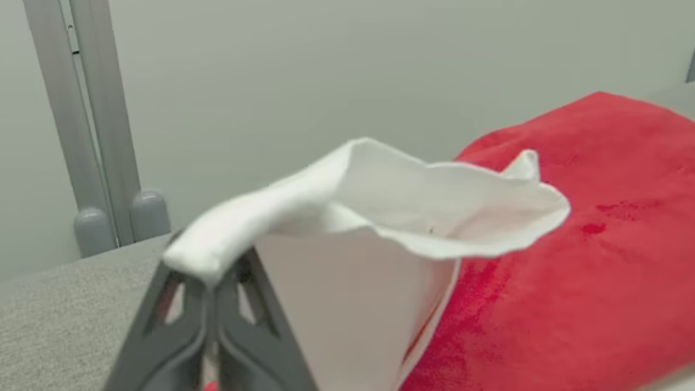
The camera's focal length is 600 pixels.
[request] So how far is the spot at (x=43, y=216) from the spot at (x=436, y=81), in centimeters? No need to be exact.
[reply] roughly 52 centimeters
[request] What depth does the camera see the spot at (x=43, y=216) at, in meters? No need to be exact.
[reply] roughly 0.58 meters
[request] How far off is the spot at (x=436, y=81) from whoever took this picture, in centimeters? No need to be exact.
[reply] roughly 82 centimeters
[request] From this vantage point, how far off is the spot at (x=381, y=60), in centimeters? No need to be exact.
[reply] roughly 75 centimeters
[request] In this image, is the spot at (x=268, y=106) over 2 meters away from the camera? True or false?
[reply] false
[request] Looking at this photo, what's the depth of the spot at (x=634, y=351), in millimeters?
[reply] roughly 217 millimeters
